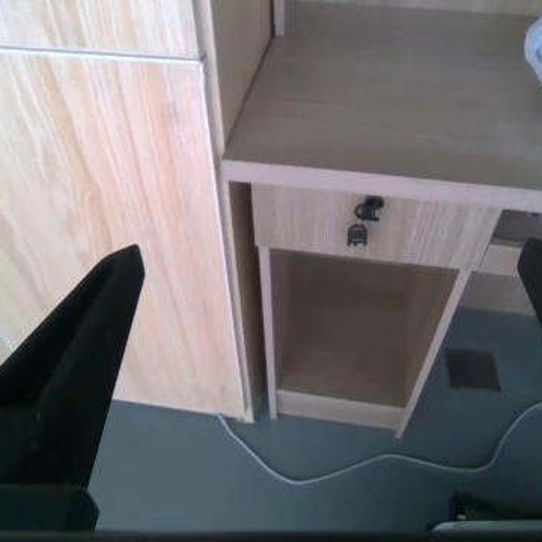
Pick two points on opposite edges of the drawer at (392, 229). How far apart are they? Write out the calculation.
Physical size ≈ 29.1 cm
Edges: (255, 216), (490, 239)
Size in the image = √((490 − 255)² + (239 − 216)²) = 236 px
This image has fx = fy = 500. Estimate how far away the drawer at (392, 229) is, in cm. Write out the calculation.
Depth = focal length × physical size / size in the image = 500 × 29.1 / 236 = 61.7 cm
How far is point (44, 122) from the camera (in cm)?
55.9
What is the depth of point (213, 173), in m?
0.573
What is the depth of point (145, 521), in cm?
100.4
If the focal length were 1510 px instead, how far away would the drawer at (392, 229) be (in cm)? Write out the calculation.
Depth = focal length × physical size / size in the image = 1510 × 29.1 / 236 = 186.2 cm
